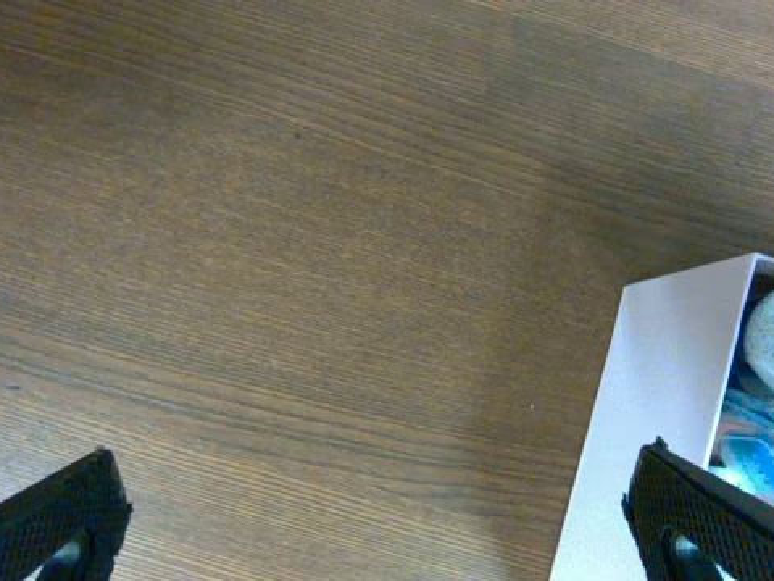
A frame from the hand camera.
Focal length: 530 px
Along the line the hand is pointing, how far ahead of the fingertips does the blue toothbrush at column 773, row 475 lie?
Approx. 0.098 meters.

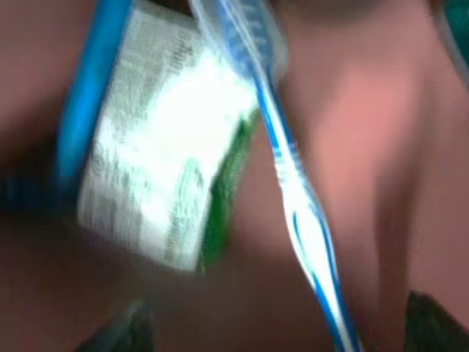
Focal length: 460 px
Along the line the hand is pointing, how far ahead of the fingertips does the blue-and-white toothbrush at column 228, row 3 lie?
Approx. 0.072 meters.

